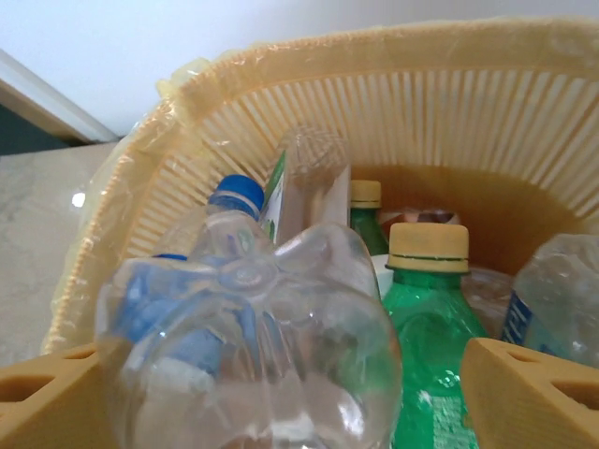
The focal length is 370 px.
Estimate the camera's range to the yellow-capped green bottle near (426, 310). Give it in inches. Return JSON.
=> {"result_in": 5.5}
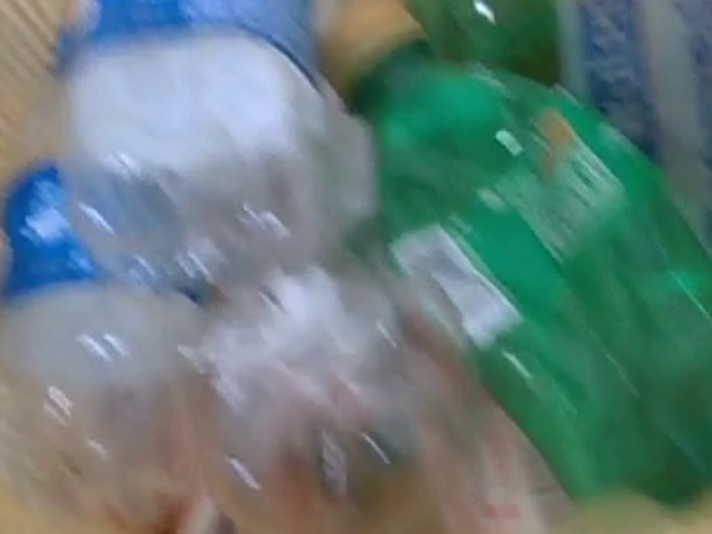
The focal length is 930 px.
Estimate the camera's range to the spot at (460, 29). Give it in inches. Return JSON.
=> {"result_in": 11.0}
